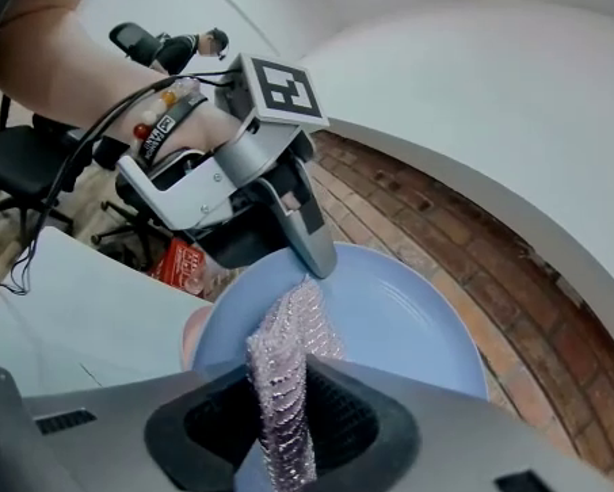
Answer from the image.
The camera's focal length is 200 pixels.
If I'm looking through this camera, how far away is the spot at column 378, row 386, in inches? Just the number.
2.7
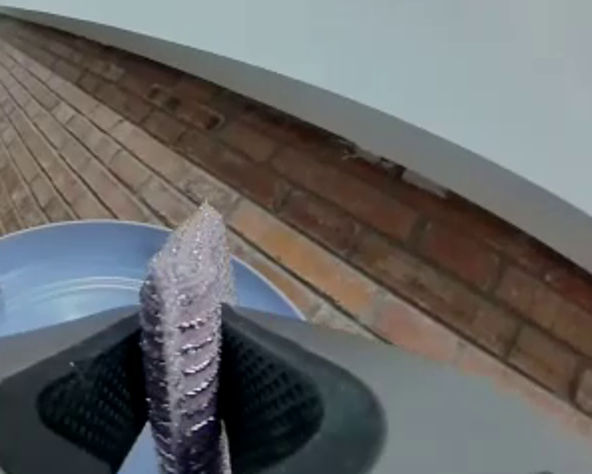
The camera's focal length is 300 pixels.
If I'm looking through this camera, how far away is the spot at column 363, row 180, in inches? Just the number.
18.4
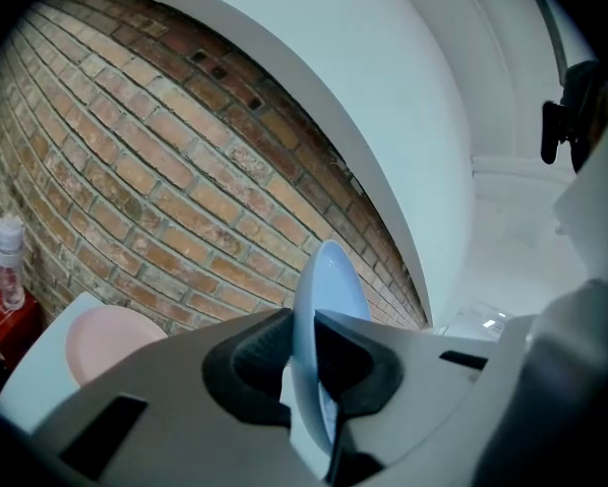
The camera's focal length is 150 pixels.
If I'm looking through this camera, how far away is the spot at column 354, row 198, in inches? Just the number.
18.9
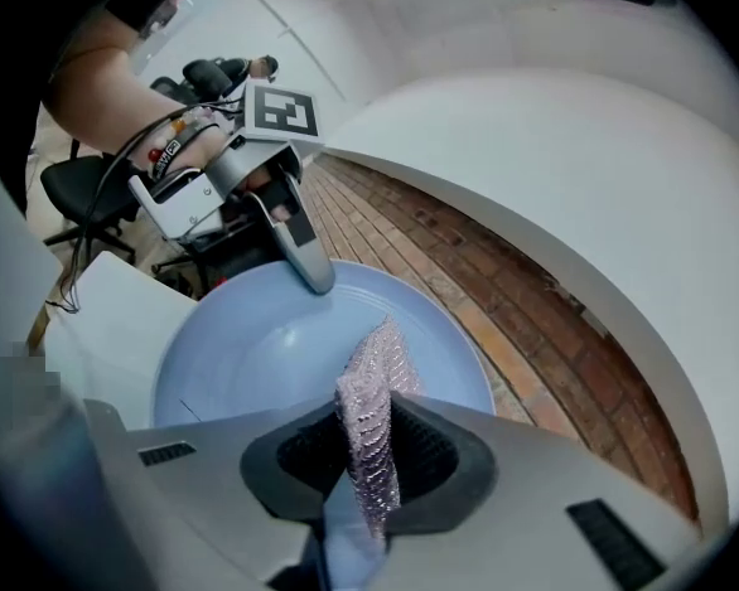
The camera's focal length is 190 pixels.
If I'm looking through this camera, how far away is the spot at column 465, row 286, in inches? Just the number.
16.4
